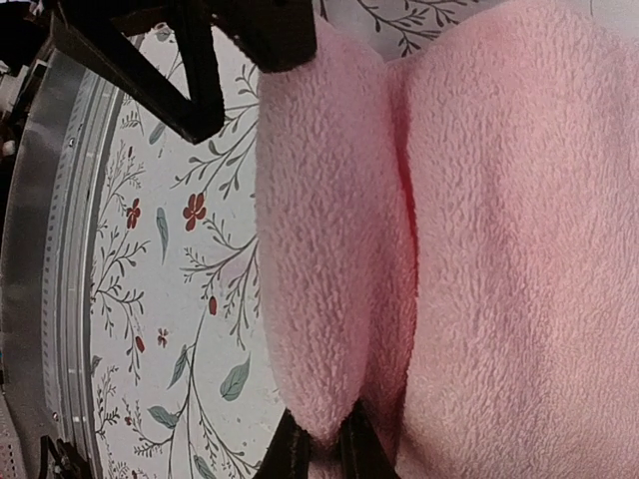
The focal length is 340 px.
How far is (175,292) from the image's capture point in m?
0.160

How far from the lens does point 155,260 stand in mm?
172

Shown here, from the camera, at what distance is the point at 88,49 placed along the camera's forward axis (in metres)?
0.081

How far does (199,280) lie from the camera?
0.152 metres

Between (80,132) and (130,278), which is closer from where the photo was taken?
(130,278)

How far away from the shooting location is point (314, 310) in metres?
0.076

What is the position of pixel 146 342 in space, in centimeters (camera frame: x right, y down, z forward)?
(-9.9, 6.0, 16.9)

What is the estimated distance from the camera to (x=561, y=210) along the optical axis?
0.074 metres

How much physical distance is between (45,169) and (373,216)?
0.451 metres

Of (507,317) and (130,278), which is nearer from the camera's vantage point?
(507,317)

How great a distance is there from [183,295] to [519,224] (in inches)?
5.75

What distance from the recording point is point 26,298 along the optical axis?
1.057 ft

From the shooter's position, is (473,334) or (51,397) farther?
(51,397)

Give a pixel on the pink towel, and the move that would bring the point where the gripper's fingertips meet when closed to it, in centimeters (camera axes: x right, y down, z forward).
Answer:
[499,250], offset (4.5, -4.9, -1.3)

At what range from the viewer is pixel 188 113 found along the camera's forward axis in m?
0.102

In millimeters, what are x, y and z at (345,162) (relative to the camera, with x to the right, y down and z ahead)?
(6, -18, 81)

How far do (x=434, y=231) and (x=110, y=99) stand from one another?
29.6 centimetres

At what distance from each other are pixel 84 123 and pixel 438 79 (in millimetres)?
332
